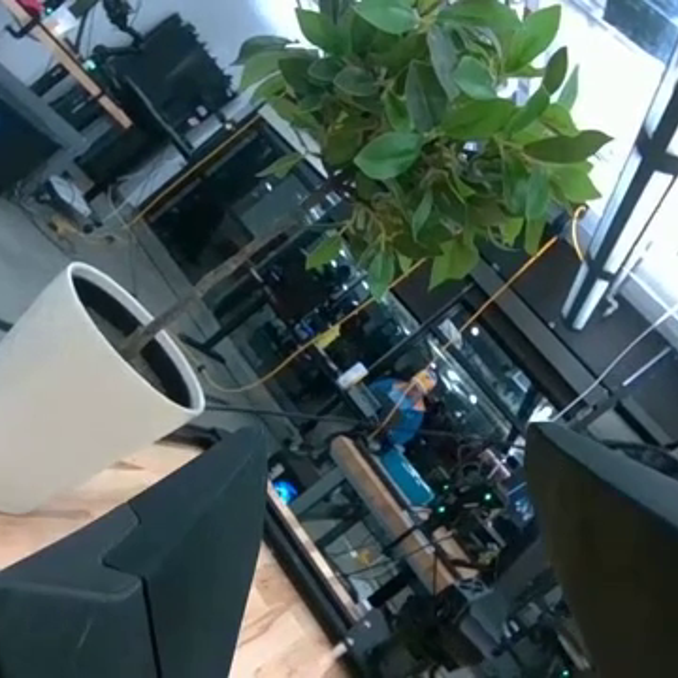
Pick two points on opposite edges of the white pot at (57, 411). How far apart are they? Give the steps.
Real size ≈ 10.5 cm
Edge pixels: (0, 345), (116, 461)
Size in pixels = √((116 − 0)² + (461 − 345)²) = 164 px
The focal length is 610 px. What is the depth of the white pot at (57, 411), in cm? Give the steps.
Depth = focal length × real size ÷ size in pixels = 610 × 10.5 ÷ 164 = 39.1 cm
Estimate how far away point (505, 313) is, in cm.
477.3
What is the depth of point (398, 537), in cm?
228.0
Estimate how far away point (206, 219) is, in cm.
507.9
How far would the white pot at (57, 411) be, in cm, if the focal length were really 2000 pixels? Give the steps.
Depth = focal length × real size ÷ size in pixels = 2000 × 10.5 ÷ 164 = 128.0 cm
